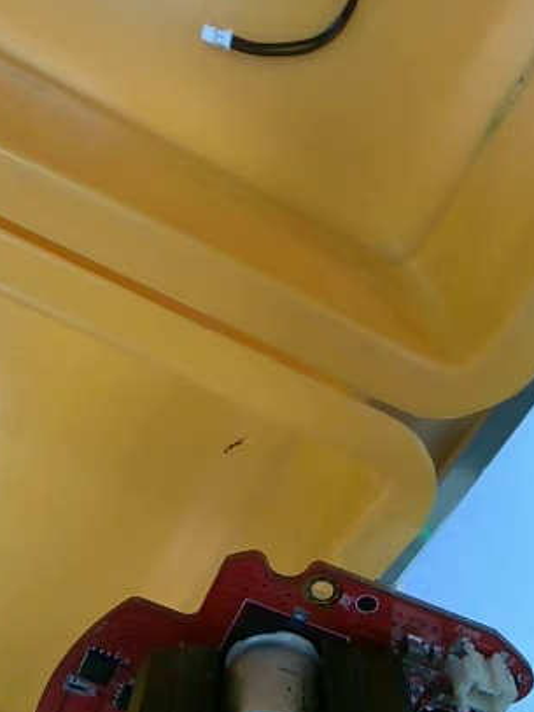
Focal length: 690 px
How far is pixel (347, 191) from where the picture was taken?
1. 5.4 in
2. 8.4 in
2
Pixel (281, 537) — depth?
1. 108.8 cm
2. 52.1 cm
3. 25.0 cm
3
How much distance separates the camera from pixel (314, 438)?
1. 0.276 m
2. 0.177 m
2
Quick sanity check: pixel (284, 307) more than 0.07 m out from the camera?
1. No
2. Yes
2
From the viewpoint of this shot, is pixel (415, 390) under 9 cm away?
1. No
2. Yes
1
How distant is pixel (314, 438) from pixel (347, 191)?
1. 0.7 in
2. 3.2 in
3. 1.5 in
2
